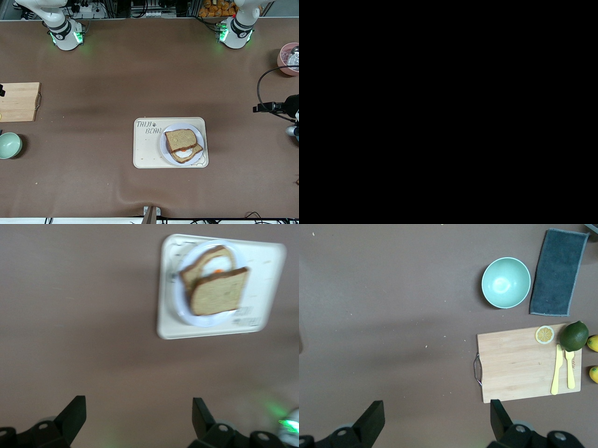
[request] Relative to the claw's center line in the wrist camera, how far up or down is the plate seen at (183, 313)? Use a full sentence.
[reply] In the wrist view, the vertical jog that puts the tool tip in line with the plate seen at (183, 313) is 10.0 cm up.
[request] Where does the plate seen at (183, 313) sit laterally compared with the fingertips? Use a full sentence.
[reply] The off-center distance of the plate seen at (183, 313) from the gripper centerline is 9.6 cm right.
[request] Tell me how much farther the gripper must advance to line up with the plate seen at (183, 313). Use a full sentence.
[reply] The along-axis distance from the fingertips to the plate seen at (183, 313) works out to 33.0 cm.
